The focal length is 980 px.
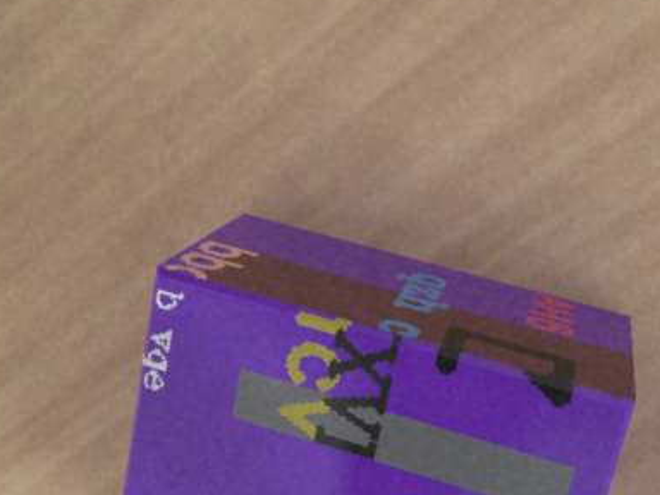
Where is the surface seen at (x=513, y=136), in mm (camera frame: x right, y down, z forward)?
(26, -16, 140)

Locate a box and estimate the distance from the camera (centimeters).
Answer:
(365, 437), 12.1 centimeters

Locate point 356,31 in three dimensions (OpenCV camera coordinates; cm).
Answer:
(0.4, -3.2, 14.2)

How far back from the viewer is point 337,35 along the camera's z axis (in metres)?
0.143

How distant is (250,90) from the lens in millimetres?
149

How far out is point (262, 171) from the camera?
151 mm

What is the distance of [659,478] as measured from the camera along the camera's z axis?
0.480 feet

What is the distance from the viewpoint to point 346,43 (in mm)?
143

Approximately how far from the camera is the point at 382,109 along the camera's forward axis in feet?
0.472

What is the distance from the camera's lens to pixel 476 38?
5.41 inches

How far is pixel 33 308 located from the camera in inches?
6.65

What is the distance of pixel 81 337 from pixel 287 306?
0.061 metres
